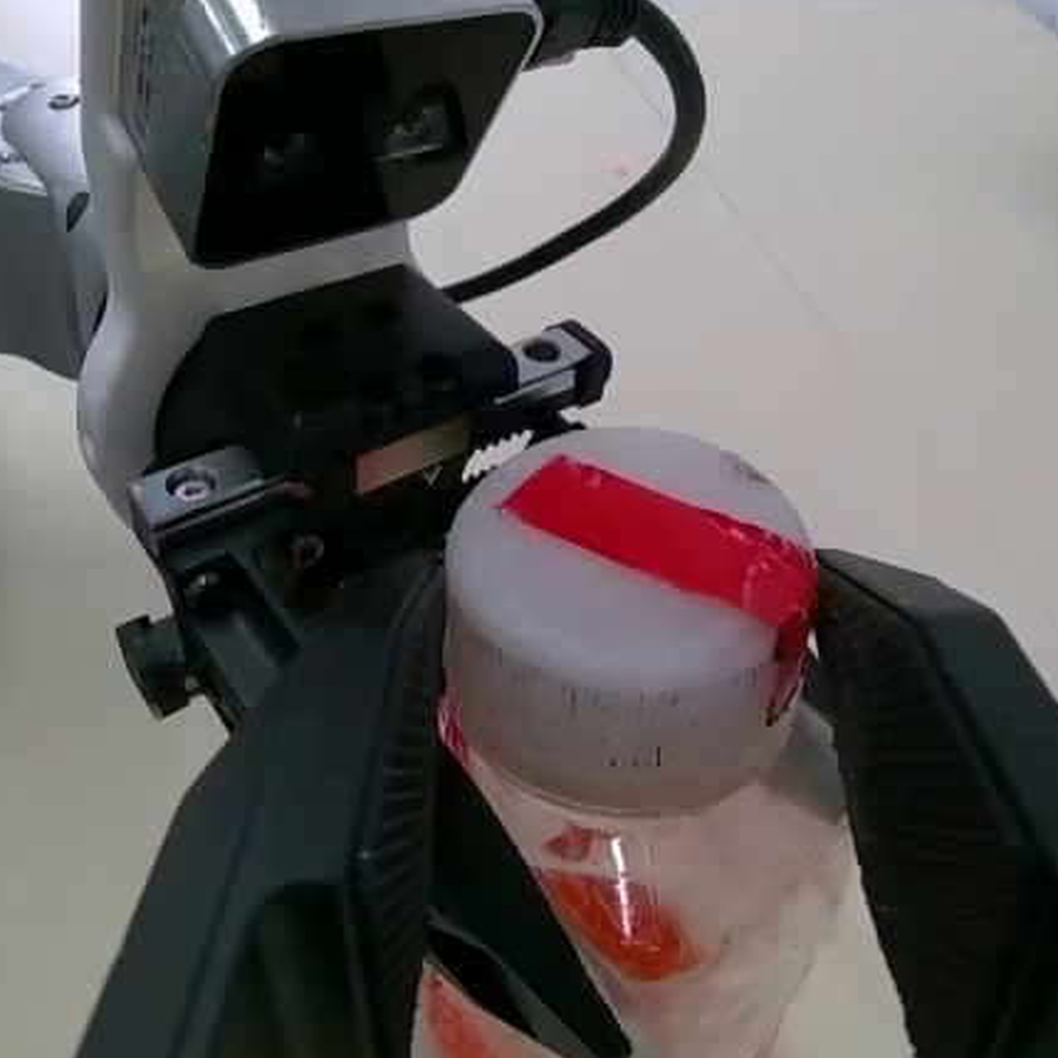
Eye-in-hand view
**Need depth of the cap near (621, 564) from the camera.**
0.097 m

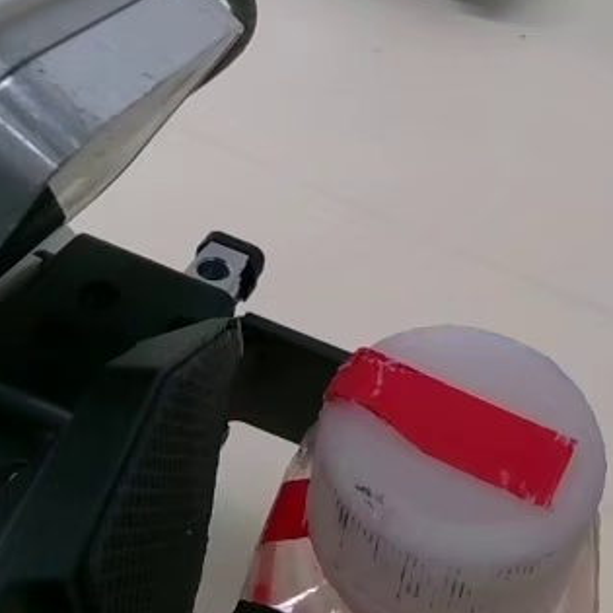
**Need depth of the red strip near (450, 458) from the camera.**
0.097 m

